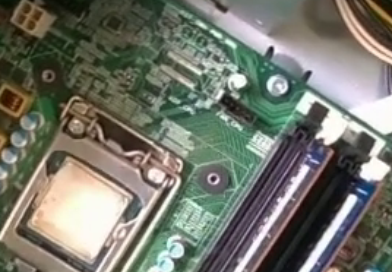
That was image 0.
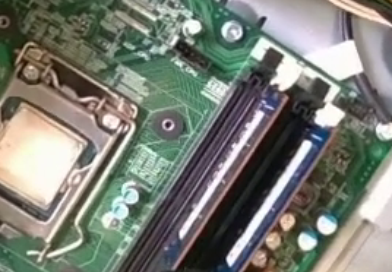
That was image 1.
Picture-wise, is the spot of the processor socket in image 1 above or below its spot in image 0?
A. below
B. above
B
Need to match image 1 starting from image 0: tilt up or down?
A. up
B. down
B
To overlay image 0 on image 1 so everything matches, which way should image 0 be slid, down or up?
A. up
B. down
A
